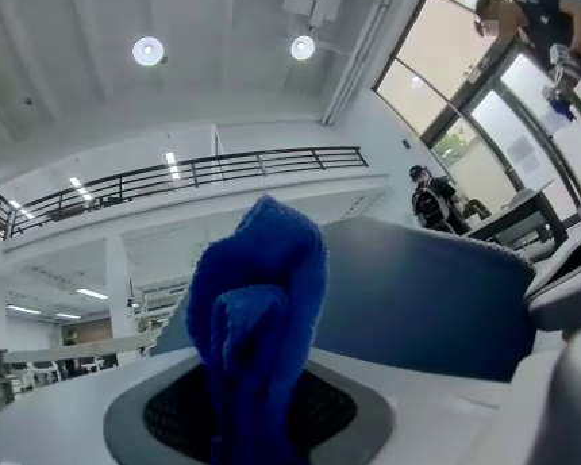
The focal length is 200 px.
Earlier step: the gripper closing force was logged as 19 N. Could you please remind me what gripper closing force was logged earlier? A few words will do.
It was 19 N
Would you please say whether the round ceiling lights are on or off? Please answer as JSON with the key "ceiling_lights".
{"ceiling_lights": "on"}
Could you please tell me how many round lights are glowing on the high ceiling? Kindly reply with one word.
Two
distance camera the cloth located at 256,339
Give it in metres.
Around 0.07m.
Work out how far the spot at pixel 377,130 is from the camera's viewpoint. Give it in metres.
4.45m, roughly.
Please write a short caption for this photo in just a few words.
Bunched fabric beneath a high-ceilinged hall
